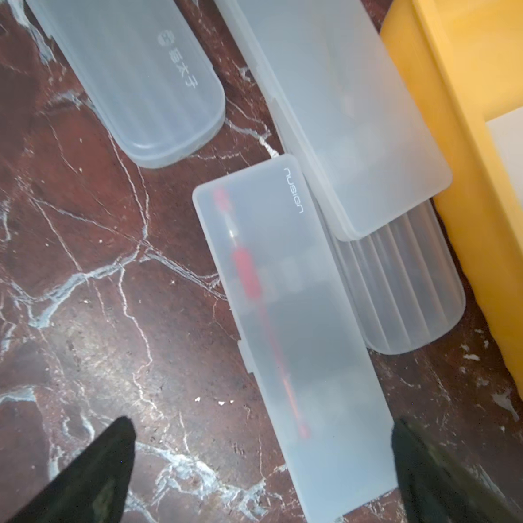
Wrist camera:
<question>What's the depth to the yellow bin near column 480, row 56 (cm)? Format: JSON</question>
<answer>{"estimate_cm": 22.3}</answer>
<question>left shift needed to align gripper with the yellow bin near column 480, row 56? Format: JSON</question>
<answer>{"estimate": false}</answer>
